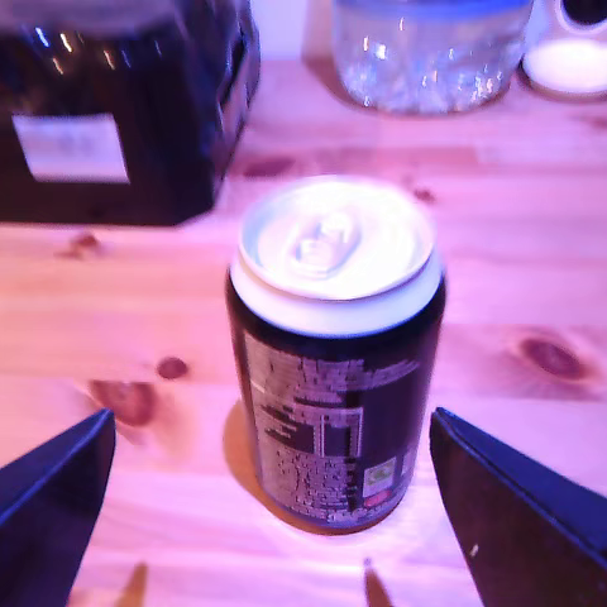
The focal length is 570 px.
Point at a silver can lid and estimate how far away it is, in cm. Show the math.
Location: (340, 239)
Edges: (241, 231), (433, 246)
Apparent size = √((433 − 241)² + (246 − 231)²) = 193 px
Real size ≈ 5.1 cm
Distance from the camera = focal length × real size / apparent size = 570 × 5.1 / 193 = 15.1 cm
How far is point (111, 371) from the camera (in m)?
0.276
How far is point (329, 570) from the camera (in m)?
0.199
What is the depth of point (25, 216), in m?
0.370
